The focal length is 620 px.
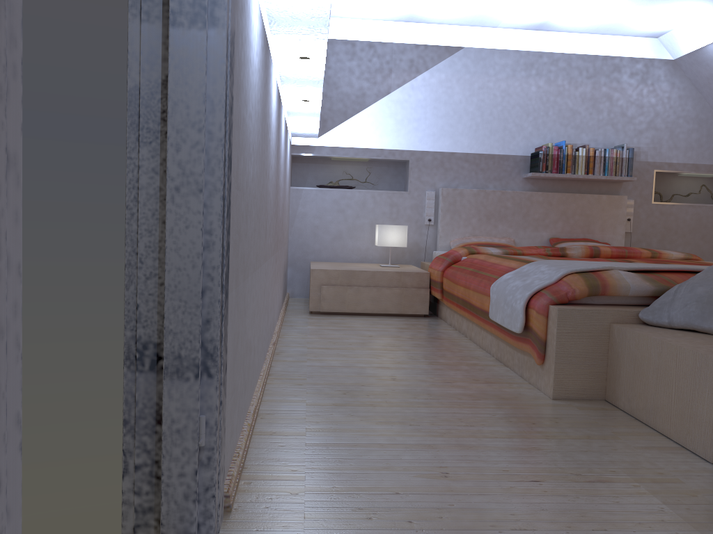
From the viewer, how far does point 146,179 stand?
1.20 meters

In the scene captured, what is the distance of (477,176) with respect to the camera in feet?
17.6

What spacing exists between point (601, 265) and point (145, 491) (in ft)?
6.73

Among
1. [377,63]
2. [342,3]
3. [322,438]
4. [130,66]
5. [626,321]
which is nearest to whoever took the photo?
[130,66]

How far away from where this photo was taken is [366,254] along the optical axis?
5346mm

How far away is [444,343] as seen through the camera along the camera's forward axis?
3469 millimetres

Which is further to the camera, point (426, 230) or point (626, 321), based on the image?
point (426, 230)

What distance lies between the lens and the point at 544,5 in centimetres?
472

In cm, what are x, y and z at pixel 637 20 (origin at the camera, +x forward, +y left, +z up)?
(498, -227, 199)

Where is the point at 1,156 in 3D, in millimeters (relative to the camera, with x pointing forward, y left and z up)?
(330, 190, 59)

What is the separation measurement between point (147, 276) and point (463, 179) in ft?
14.5

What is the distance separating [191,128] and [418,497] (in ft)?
3.23

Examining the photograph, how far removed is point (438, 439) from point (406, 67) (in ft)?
13.3

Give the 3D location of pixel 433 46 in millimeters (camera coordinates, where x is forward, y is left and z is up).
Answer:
(5263, -656, 1884)

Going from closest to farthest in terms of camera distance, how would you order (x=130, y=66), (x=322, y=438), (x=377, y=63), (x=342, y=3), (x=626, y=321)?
(x=130, y=66), (x=322, y=438), (x=626, y=321), (x=342, y=3), (x=377, y=63)

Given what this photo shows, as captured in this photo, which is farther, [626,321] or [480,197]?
[480,197]

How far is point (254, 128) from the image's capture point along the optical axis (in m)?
1.85

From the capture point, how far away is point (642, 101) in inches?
214

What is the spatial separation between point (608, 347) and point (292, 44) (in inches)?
68.7

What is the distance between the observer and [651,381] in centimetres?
210

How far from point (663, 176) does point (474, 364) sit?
12.8ft

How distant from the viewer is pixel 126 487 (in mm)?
1247

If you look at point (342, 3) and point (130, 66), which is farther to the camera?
point (342, 3)
